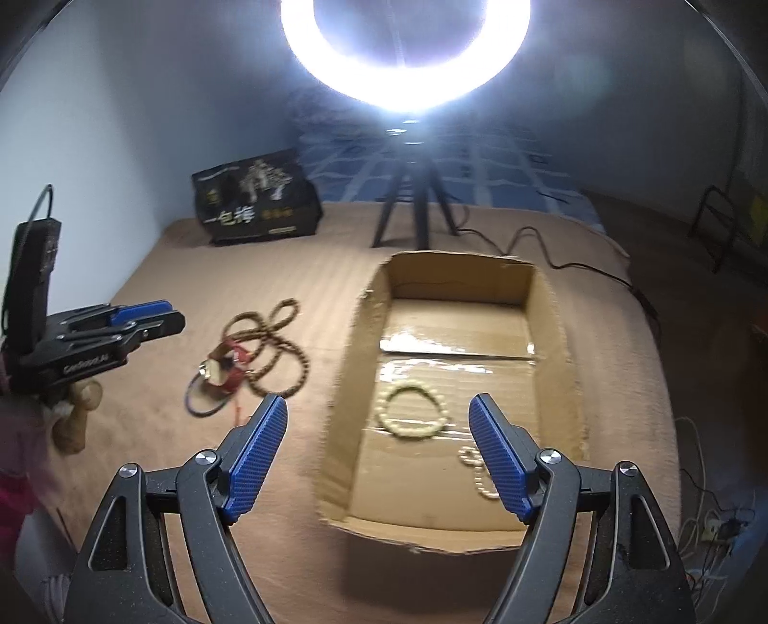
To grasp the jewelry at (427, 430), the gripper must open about 0.06 m.
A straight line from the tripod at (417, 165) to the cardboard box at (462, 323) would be 0.18 m long.
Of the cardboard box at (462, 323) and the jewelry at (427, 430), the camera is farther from the cardboard box.
